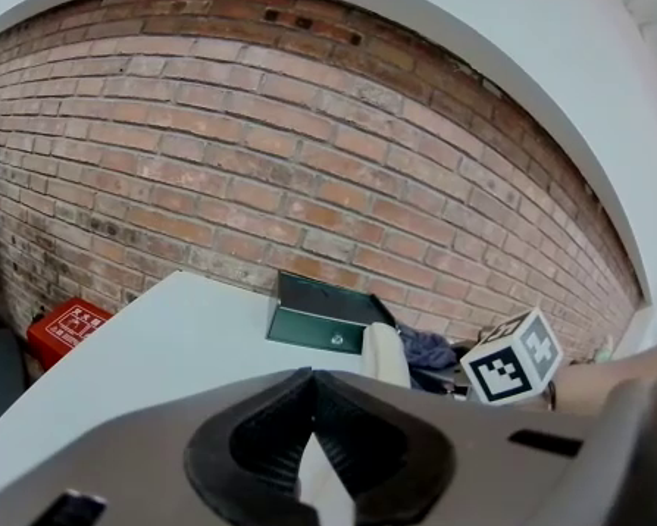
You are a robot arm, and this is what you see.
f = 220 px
Query: Depth of the spot at (387, 354) from the viewer? No need to be exact.
Result: 30cm
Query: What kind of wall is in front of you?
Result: It is a wall of exposed reddish-brown bricks.
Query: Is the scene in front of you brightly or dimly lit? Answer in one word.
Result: Brightly
Query: How far does the spot at (387, 354) sit from the surface at (429, 85)? No need to be exact.
Result: 57cm
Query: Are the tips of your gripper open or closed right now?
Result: The tips of my gripper look closed, as they meet at the front.
